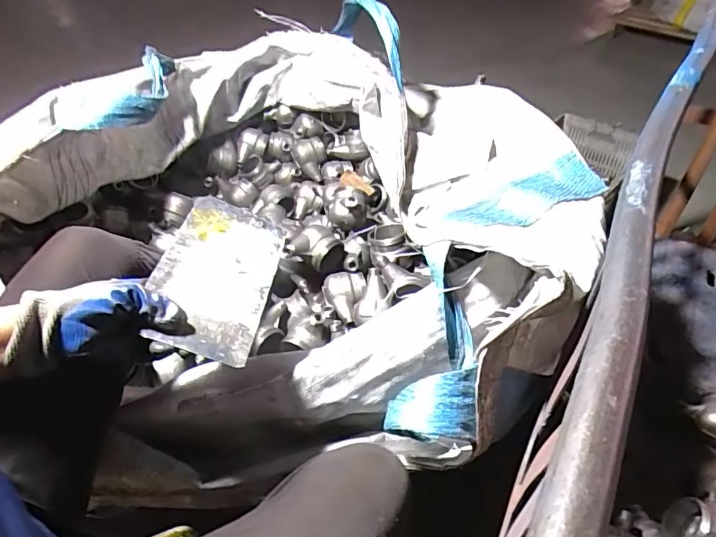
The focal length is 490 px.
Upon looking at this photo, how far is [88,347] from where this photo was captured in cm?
42.4

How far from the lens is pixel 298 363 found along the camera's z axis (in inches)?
22.43

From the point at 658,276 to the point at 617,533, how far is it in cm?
74.2

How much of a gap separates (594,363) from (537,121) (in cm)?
66.9

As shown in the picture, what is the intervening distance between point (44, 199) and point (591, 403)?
0.958m

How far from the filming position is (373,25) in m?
1.015

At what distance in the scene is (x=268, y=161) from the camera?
1.322 m

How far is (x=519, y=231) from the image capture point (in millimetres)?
685

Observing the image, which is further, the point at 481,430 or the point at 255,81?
the point at 255,81

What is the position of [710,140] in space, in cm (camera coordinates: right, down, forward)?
(84.0, -30.5, 116.1)

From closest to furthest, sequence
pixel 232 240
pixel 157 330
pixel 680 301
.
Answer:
1. pixel 157 330
2. pixel 232 240
3. pixel 680 301

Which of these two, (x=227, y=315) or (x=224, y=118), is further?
(x=224, y=118)

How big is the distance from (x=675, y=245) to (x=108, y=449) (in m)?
1.340

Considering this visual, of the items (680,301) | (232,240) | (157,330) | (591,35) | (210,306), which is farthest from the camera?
(591,35)

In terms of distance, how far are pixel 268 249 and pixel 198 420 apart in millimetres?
211

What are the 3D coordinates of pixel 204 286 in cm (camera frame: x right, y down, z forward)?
(-16.1, 1.9, 51.2)

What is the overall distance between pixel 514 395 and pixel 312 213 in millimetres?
796

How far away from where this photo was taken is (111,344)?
0.433 metres

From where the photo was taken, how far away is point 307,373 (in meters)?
0.569

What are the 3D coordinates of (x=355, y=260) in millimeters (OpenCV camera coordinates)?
(-4, -15, 960)

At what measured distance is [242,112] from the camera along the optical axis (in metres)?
1.237

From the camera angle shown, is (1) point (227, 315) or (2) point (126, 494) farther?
(2) point (126, 494)

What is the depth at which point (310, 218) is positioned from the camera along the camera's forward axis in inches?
49.32
